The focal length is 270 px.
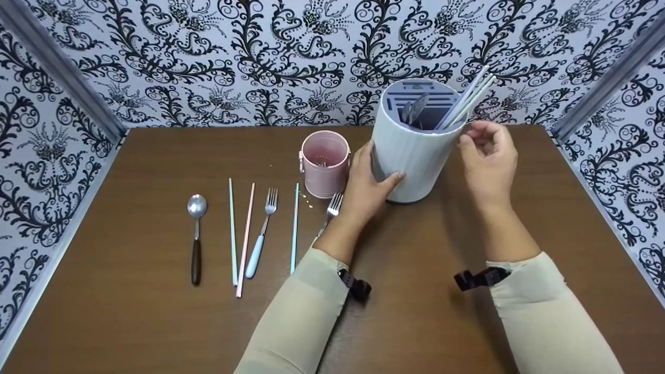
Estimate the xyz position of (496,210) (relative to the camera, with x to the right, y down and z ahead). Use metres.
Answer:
(0.234, 0.033, 0.395)

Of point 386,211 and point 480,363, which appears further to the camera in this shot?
point 386,211

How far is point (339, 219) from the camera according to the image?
1.516ft

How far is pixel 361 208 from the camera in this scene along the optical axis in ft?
1.51

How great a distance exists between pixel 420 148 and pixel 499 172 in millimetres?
118

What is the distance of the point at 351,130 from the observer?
730 millimetres

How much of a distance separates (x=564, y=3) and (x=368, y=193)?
0.49 m

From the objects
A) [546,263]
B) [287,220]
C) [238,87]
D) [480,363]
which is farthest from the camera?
[238,87]

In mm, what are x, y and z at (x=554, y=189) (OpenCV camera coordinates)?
(515, 6, 640)

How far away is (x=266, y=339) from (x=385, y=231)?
298mm

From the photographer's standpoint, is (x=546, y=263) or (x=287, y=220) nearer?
(x=546, y=263)

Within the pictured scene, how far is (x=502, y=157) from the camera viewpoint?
0.40 metres

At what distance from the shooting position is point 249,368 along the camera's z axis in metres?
0.36

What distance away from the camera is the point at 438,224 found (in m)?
0.57

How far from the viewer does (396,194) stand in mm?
560

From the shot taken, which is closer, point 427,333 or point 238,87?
point 427,333

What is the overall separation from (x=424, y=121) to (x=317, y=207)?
10.80 inches

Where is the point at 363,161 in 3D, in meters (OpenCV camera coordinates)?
(0.056, -0.046, 0.496)

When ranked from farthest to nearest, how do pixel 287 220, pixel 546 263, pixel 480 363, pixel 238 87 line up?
pixel 238 87 > pixel 287 220 > pixel 480 363 > pixel 546 263

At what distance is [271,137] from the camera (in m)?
0.72

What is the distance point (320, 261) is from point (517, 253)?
278 millimetres

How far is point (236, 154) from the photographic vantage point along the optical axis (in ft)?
2.22

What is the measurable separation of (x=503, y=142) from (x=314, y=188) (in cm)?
34.9
